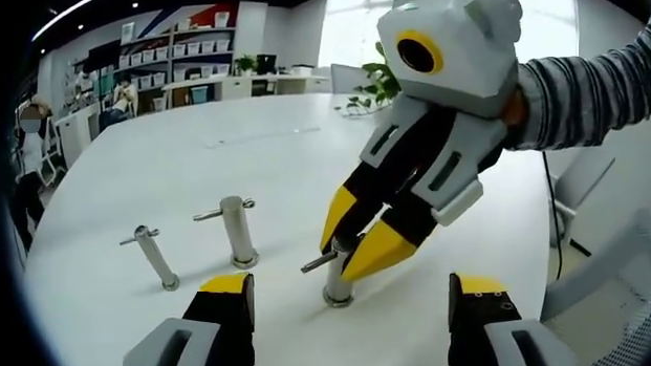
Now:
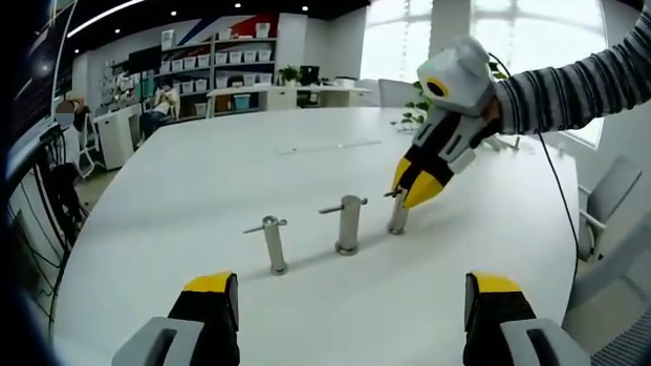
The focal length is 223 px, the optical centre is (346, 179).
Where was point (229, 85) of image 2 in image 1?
[186, 78]
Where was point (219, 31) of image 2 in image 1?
[178, 22]
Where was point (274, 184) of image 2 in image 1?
[190, 181]
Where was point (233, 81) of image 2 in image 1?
[190, 73]
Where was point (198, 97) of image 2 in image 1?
[156, 91]
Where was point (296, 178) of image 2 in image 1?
[213, 174]
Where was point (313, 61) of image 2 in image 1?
[271, 50]
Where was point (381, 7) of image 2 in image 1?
out of view
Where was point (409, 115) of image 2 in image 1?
[355, 99]
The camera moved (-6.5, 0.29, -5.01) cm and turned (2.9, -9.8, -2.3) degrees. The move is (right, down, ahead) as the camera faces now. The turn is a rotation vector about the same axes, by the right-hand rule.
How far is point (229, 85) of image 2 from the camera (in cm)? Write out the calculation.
In image 1: (186, 78)
Lens distortion: too large to triangulate
Depth ~ 420.0 cm
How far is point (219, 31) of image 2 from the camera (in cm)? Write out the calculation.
In image 1: (178, 22)
Lens distortion: too large to triangulate
Depth ~ 358.9 cm
